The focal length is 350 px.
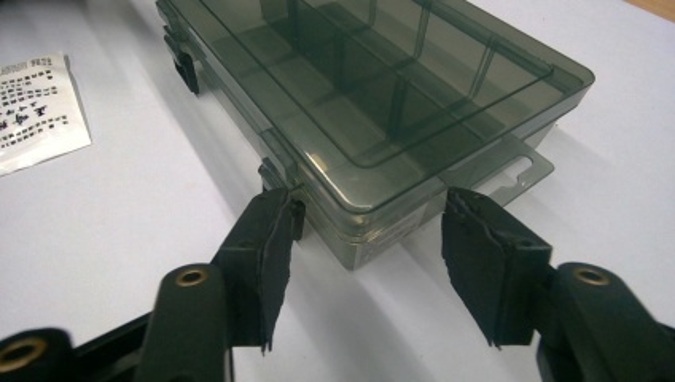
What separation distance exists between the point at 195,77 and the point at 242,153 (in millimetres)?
59

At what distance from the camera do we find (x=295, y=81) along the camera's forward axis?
21.4 centimetres

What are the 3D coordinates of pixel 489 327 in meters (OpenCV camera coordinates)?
(0.033, 0.030, 0.075)

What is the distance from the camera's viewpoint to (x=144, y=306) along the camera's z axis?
0.441 feet

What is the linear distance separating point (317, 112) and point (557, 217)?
0.439 feet

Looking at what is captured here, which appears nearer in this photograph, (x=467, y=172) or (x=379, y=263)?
(x=467, y=172)

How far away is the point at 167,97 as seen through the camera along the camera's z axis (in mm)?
206

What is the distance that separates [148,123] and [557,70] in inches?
8.12

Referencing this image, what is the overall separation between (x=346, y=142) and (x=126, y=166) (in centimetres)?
11.3

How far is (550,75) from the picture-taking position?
14.6 cm

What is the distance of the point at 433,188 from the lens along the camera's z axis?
118 mm

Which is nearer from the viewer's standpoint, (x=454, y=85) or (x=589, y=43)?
(x=454, y=85)

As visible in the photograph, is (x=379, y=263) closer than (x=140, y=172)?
Yes

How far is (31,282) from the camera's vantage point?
0.456ft

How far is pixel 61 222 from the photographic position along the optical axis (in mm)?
156

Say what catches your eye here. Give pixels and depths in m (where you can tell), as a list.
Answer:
- card (39, 104): 0.194 m
- box (382, 88)

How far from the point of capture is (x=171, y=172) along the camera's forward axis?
0.173m

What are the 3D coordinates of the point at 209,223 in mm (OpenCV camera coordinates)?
(-58, 15, 156)
